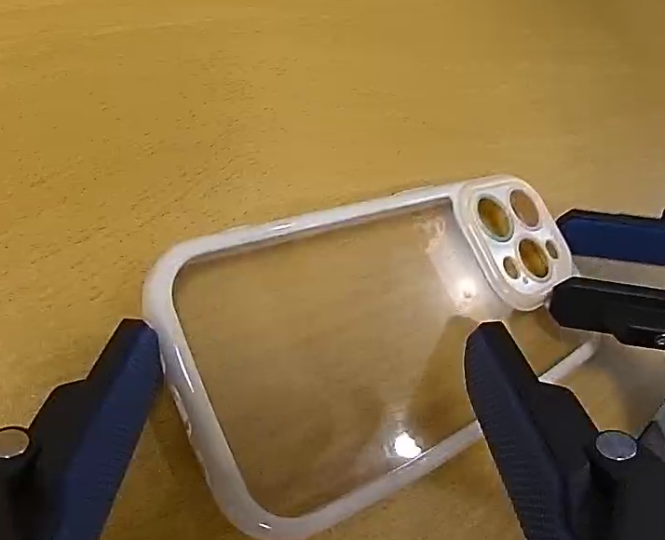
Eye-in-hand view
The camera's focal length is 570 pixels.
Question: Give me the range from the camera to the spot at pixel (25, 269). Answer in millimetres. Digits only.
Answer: 120

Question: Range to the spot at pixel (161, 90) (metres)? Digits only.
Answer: 0.16

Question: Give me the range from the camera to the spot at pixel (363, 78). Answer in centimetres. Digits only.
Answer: 20

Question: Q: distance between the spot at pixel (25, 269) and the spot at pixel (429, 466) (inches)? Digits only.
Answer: 4

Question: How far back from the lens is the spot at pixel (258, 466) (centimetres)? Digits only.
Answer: 13

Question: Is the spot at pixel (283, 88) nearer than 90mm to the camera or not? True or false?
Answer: false

